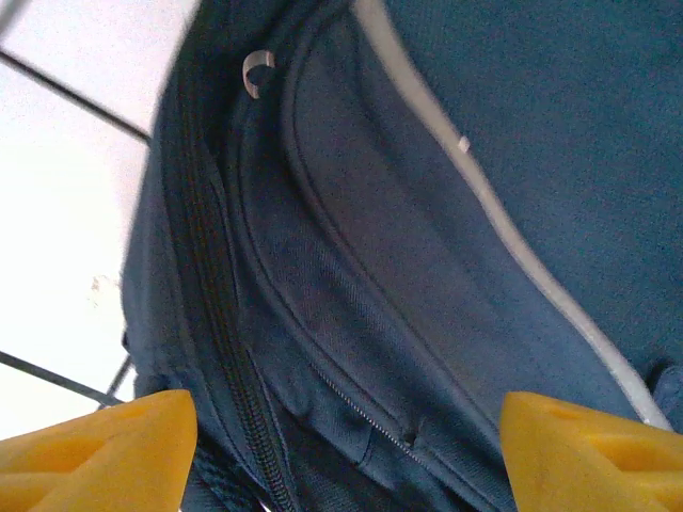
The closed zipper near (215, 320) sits 4.8 in from the camera.
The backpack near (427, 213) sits 6.8 in from the camera.
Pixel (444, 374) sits 6.5 in from the camera.
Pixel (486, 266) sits 7.0 in from the camera.
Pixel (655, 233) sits 7.8 in from the camera.
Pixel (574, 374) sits 7.4 in from the camera.
